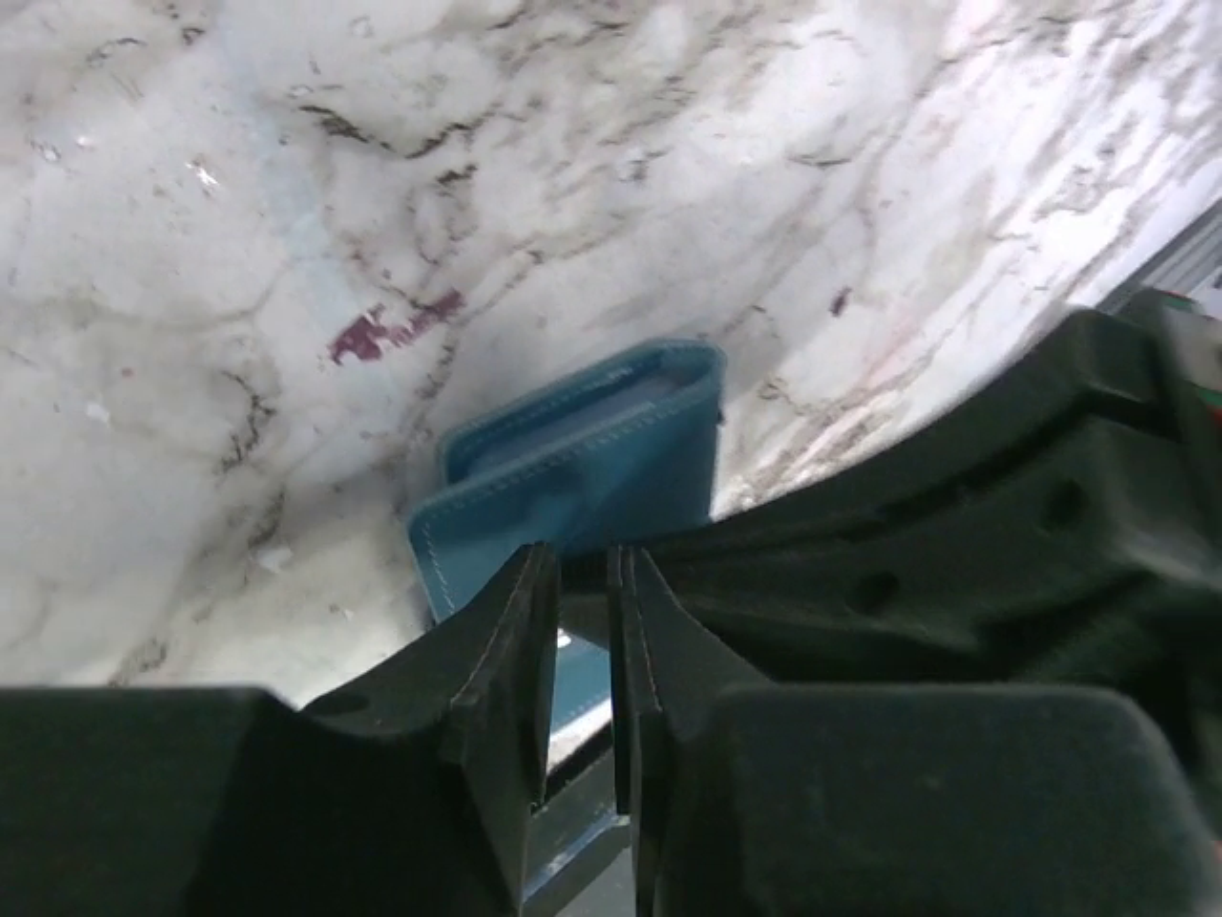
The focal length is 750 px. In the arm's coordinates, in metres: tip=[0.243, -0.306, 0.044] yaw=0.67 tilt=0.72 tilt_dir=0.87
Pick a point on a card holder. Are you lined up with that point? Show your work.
Card holder: at (596, 463)
Where the gripper would land if lowered straight down: (532, 515)
Gap right in the image ~ 0.016 m
Gap up in the image ~ 0.007 m
Image right, in the arm's axes = (cos(yaw), sin(yaw)) = (cos(0.67), sin(0.67)) = (0.784, 0.621)
Image up, in the arm's axes = (-sin(yaw), cos(yaw)) = (-0.621, 0.784)
Move = gap right * image right + gap up * image up = 0.016 * (0.784, 0.621) + 0.007 * (-0.621, 0.784) = (0.008, 0.015) m
Target = tip + move = (0.243, -0.306) + (0.008, 0.015) = (0.251, -0.291) m
Distance to move = sqrt(0.008**2 + 0.015**2) = 0.017 m
Lined up (within 0.02 m)? 0.017 < 0.02, so yes
